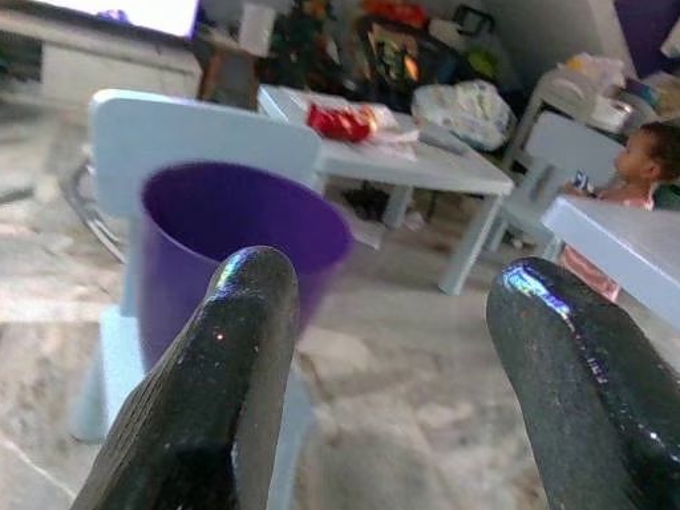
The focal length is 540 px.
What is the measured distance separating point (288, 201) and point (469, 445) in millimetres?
778

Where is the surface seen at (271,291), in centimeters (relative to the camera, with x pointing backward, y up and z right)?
(-8.5, -0.6, -1.1)

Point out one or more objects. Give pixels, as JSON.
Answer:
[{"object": "bin", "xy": [235, 247]}]

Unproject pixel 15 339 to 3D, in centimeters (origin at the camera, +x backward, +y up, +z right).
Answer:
(-110.7, -16.9, -65.3)

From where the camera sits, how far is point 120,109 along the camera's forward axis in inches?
29.65

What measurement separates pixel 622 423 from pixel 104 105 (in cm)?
80.1

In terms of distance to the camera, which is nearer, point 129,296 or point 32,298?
point 129,296

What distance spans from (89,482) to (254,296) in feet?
0.101

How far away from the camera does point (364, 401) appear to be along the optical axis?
1261mm

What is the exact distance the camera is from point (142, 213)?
604mm

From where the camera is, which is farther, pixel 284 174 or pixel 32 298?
pixel 32 298

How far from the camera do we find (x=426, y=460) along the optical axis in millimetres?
1178

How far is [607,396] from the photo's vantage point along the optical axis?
0.209 feet

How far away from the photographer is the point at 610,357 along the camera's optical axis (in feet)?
0.219

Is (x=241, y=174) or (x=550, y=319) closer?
(x=550, y=319)

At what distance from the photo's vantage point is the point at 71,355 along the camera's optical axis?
111.9cm

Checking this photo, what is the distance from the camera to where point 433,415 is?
1.300 metres
